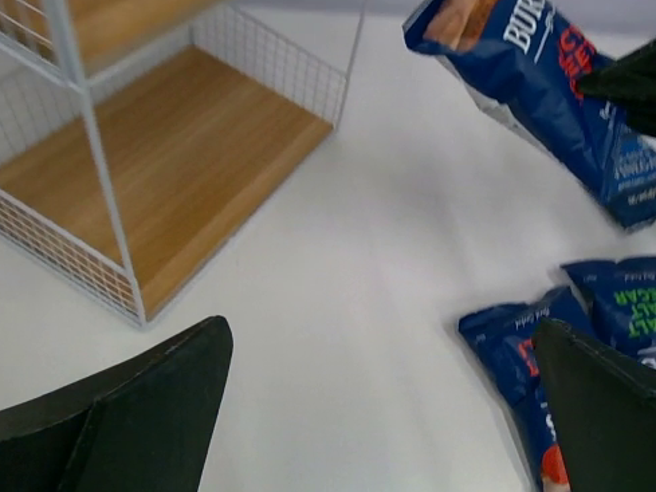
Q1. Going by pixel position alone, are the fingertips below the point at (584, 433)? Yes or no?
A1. No.

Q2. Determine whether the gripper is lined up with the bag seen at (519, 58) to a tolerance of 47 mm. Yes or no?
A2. no

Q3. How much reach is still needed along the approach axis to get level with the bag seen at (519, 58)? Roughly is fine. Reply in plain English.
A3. The bag seen at (519, 58): 235 mm.

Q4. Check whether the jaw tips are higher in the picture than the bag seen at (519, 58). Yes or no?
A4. No.

